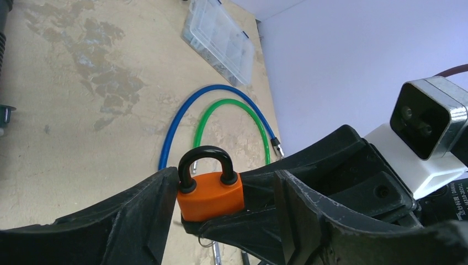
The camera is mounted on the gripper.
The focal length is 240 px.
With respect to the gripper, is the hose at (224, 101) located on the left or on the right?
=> left
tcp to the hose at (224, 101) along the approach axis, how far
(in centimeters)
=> 35.4 cm
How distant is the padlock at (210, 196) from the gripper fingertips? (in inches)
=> 0.7 in
